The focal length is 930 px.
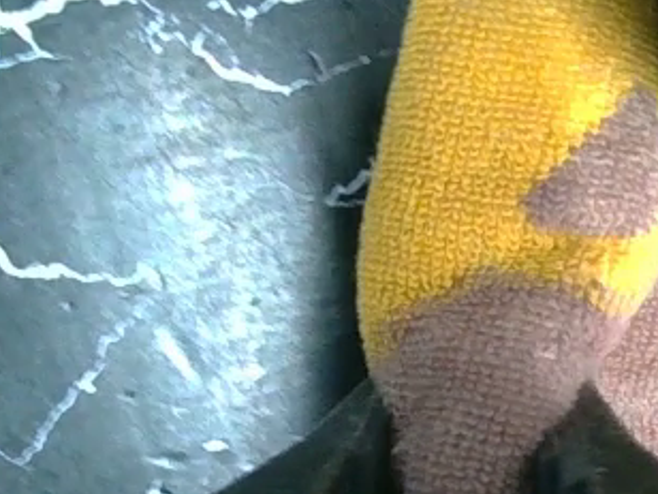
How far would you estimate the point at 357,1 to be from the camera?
14.3cm

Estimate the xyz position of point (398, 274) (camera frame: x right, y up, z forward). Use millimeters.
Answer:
(10, -4, 127)

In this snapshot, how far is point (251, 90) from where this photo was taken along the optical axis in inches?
5.83

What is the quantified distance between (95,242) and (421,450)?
6.7 cm

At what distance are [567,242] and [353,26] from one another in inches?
1.93

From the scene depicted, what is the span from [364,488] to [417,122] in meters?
0.050

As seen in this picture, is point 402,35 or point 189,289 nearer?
point 402,35

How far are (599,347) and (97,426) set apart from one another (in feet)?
0.281

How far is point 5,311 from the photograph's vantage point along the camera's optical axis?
0.160 metres

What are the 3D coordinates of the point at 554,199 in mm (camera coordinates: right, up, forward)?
(30, 6, 120)

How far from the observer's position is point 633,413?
0.491ft

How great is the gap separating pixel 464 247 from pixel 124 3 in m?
0.064

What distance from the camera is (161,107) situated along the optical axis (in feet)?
0.492

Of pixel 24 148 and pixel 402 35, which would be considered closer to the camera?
pixel 402 35

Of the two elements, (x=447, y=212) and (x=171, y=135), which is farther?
(x=171, y=135)

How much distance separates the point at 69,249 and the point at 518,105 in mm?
77

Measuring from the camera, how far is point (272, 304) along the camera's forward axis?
0.156 meters

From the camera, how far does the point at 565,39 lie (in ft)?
0.379

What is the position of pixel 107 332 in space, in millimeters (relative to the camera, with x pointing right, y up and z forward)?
(-34, -14, 159)

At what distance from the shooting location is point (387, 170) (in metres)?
0.129

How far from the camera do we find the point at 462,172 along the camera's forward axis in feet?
0.400
